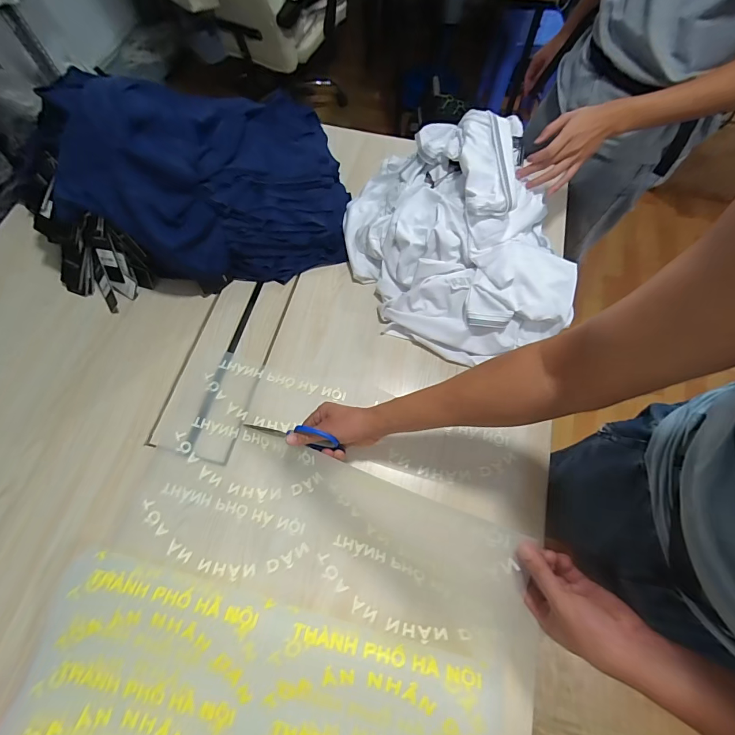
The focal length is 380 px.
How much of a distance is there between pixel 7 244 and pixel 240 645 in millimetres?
896

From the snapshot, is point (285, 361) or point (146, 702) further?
point (285, 361)

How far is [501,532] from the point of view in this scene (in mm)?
451

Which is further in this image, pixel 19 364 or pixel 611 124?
pixel 19 364

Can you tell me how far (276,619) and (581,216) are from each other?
1019 millimetres

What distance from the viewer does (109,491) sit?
0.623 meters

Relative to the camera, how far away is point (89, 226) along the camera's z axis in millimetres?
664

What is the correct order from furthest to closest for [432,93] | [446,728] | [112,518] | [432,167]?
[432,93]
[432,167]
[112,518]
[446,728]

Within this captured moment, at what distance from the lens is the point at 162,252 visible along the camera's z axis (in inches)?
25.98

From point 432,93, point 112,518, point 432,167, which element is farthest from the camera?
point 432,93

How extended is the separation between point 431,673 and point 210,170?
854 millimetres

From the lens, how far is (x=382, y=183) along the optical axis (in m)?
0.781

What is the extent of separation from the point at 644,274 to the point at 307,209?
1523mm

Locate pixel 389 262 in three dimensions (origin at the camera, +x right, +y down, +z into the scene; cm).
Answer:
(4.2, -20.0, 71.7)

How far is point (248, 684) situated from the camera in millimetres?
479

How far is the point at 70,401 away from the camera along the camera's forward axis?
0.692 metres

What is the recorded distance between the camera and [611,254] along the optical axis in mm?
1707

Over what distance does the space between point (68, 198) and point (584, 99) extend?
0.973 meters

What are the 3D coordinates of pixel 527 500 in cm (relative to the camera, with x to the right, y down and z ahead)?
(25.2, 21.0, 59.6)

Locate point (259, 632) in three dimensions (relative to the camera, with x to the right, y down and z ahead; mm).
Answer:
(-140, 344, 490)

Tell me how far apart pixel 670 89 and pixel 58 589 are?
1.230m

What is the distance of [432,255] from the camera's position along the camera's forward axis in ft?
2.273

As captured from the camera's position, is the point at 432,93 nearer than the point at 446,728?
No
